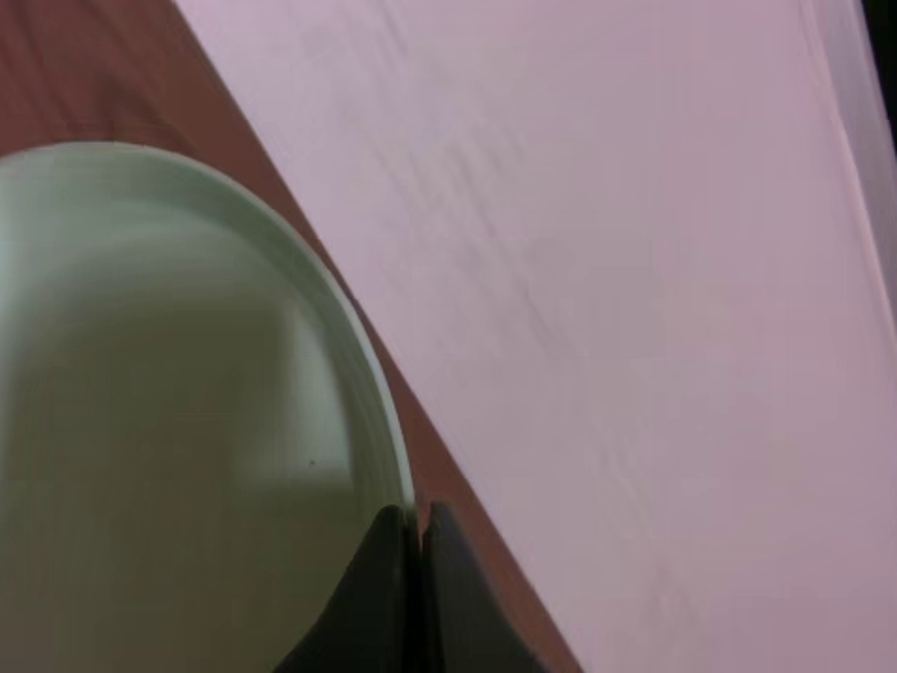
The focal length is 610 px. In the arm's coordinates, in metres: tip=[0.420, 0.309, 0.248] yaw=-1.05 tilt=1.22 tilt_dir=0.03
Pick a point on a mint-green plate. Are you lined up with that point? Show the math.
Mint-green plate: pixel (96, 412)
Where the gripper would land if lowered vertically: (146, 595)
Offset right in the image ≈ -0.017 m
Offset up in the image ≈ 0.040 m
Image right, in the arm's axes = (cos(yaw), sin(yaw)) = (cos(-1.05), sin(-1.05)) = (0.498, -0.867)
Image up, in the arm's axes = (-sin(yaw), cos(yaw)) = (0.867, 0.498)
Move = offset right × image right + offset up × image up = -0.017 × (0.498, -0.867) + 0.040 × (0.867, 0.498) = (0.026, 0.035) m
Goal = tip + move = (0.420, 0.309) + (0.026, 0.035) = (0.446, 0.344) m
Length of the move = √(0.026² + 0.035²) = 0.044 m
Lined up (within 0.02 m)? 0.044 ≥ 0.02, so no
